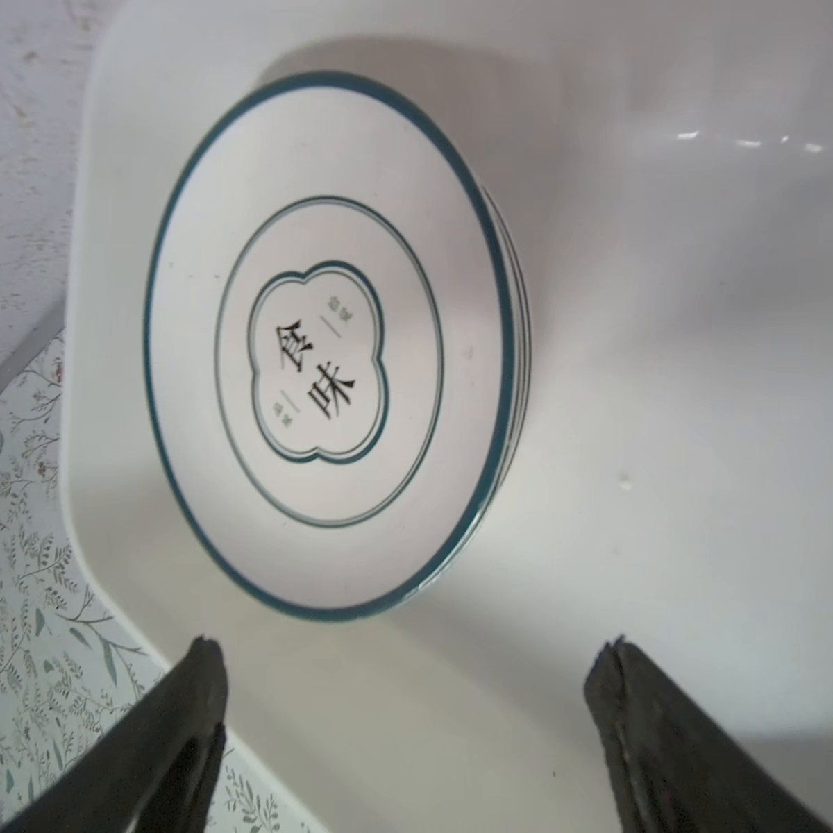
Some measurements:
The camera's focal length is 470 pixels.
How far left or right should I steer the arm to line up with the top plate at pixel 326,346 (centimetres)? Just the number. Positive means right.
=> -3.6
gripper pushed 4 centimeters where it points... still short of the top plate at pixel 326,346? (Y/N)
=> Y
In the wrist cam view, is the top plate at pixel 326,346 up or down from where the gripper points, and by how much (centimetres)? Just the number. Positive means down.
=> -2.8
